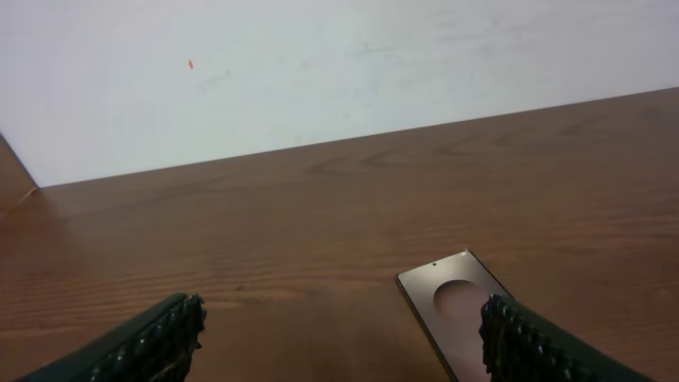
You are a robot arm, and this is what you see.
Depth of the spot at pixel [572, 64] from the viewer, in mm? Depth: 580 mm.
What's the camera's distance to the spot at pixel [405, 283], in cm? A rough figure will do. About 30 cm from the camera.
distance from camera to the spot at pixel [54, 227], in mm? I'd estimate 492 mm.
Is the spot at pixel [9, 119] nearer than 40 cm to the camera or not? no
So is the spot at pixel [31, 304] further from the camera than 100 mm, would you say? yes
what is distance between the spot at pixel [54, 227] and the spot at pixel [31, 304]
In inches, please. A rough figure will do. It comes to 7 in.
